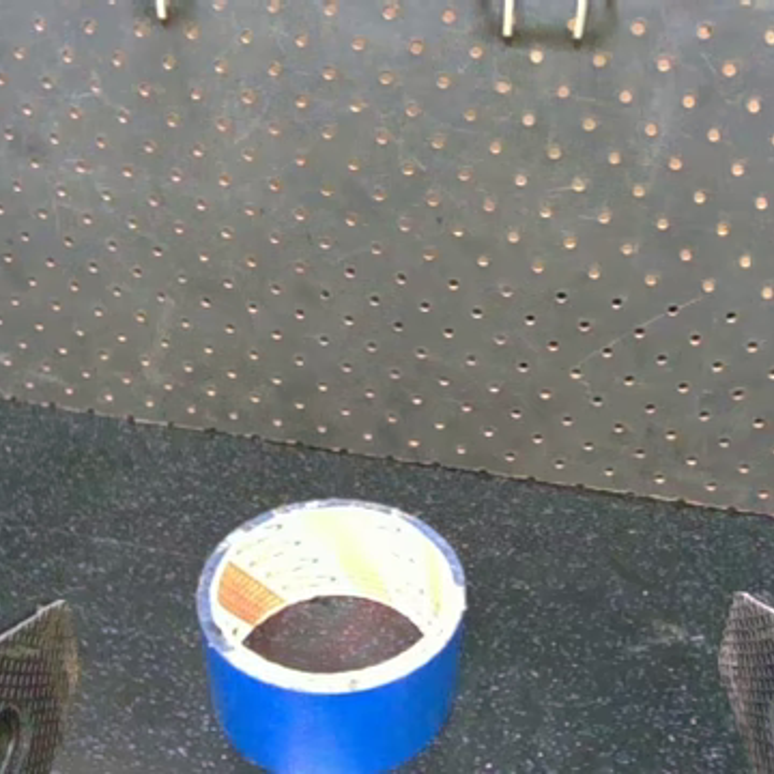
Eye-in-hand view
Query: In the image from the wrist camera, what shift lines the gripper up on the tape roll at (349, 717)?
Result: 1.8 centimeters to the left, 11.9 centimeters down
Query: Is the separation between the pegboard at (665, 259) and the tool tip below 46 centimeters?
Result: yes
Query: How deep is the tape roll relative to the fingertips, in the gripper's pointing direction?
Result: 7.2 centimeters
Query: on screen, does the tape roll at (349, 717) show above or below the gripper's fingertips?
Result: below
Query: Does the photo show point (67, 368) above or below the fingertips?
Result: above
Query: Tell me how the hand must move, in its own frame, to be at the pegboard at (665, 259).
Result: 11.4 centimeters to the right, 2.2 centimeters down, 23.4 centimeters forward
